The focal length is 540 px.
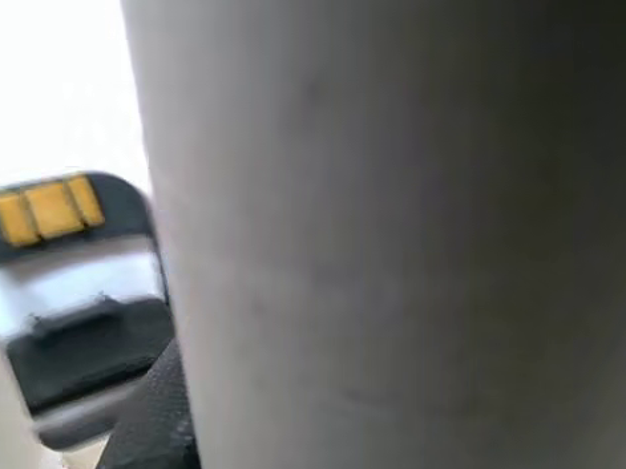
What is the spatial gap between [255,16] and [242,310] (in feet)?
0.125

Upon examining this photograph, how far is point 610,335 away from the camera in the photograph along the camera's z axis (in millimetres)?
70

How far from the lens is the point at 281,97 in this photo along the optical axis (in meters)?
0.061

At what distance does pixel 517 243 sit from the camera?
0.206 feet

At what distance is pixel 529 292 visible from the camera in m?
0.065

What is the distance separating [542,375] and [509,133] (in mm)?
33

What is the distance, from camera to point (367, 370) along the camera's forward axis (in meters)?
0.071

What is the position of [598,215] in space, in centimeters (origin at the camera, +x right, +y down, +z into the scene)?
(3.3, -0.2, 6.2)

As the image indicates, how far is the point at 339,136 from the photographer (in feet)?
0.199

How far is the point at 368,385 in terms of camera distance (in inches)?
2.85

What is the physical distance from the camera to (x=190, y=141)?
0.070 meters

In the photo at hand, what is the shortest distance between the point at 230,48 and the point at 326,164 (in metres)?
0.017

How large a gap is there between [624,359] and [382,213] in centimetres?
4.0

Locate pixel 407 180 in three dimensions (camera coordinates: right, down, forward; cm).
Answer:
(1.1, -0.6, 6.1)

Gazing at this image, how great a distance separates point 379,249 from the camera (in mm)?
65

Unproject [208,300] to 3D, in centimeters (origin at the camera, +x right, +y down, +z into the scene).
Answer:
(-1.5, 1.0, 7.9)

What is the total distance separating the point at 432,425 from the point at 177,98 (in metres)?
0.055

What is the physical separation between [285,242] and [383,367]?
21 mm
